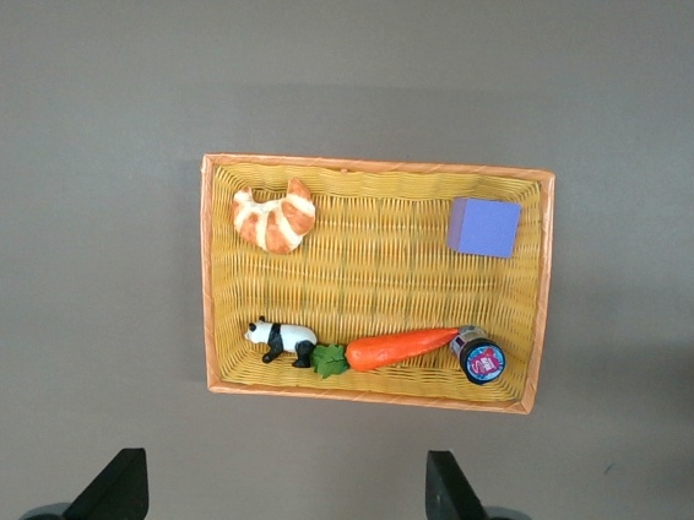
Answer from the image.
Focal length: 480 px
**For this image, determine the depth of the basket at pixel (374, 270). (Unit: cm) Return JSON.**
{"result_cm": 60.8}

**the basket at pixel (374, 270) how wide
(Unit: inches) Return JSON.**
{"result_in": 11.0}

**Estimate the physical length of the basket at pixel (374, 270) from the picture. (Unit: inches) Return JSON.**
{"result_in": 15.7}

